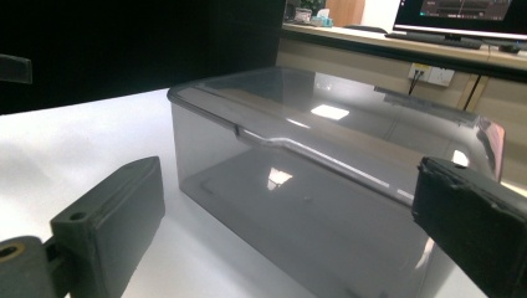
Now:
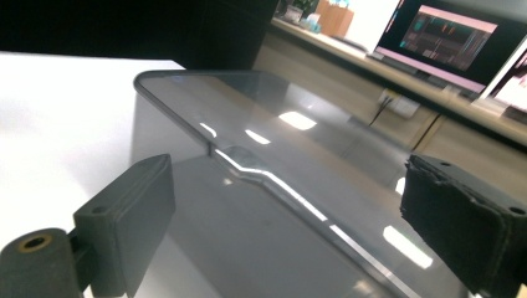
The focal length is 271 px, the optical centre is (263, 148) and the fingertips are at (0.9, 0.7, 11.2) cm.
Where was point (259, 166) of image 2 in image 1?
[280, 133]
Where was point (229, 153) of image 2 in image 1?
[255, 130]
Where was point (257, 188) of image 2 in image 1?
[281, 149]
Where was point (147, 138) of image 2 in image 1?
[187, 144]
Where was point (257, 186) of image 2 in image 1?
[281, 148]
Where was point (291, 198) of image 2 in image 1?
[321, 157]
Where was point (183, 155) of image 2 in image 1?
[225, 154]
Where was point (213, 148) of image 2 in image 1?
[240, 129]
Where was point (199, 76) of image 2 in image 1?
[223, 80]
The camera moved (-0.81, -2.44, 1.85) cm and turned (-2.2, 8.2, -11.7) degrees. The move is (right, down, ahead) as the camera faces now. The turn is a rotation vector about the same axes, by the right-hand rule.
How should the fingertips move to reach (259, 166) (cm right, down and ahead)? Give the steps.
Same point in image 1: (280, 133)
Lens distortion: small
Without the rotation = (280, 133) rotated by (2.2, -8.2, 11.7) degrees = (245, 122)
Shift in y = 122 - 166 = -44 px
Pixels from centre = 122 - 148 = -26 px
Depth = (focal length * move down - pixels from centre * move ahead) / shift = (271 * (-2.44) - (-26) * 1.85) / (-44) = (-661.24 - (-48.1)) / (-44) = -613.14 / (-44) = 13.9 cm
Right of the camera = (x - centre x) * depth / focal length = (259 - 263) * 13.9 / 271 = -0.2 cm
Down from the camera = (y - centre y) * depth / focal length = (166 - 148) * 13.9 / 271 = 0.9 cm
Offset = (right, down, depth) - fingertips = (-0.2, 0.9, 13.9) - (0.9, 0.7, 11.2) = (-1.1, 0.2, 2.7) cm
Would closing now pinch that exact spot? no
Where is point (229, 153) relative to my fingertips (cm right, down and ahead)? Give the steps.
Same point in image 1: (255, 130)
Lens distortion: small
Without the rotation = (255, 130) rotated by (2.2, -8.2, 11.7) degrees = (221, 114)
Shift in y = 114 - 153 = -39 px
Pixels from centre = 114 - 148 = -34 px
Depth = (focal length * move down - pixels from centre * move ahead) / shift = (271 * (-2.44) - (-34) * 1.85) / (-39) = (-661.24 - (-62.9)) / (-39) = -598.34 / (-39) = 15.3 cm
Right of the camera = (x - centre x) * depth / focal length = (229 - 263) * 15.3 / 271 = -1.9 cm
Down from the camera = (y - centre y) * depth / focal length = (153 - 148) * 15.3 / 271 = 0.3 cm
Offset = (right, down, depth) - fingertips = (-1.9, 0.3, 15.3) - (0.9, 0.7, 11.2) = (-2.8, -0.4, 4.1) cm
Would closing now pinch that exact spot? no
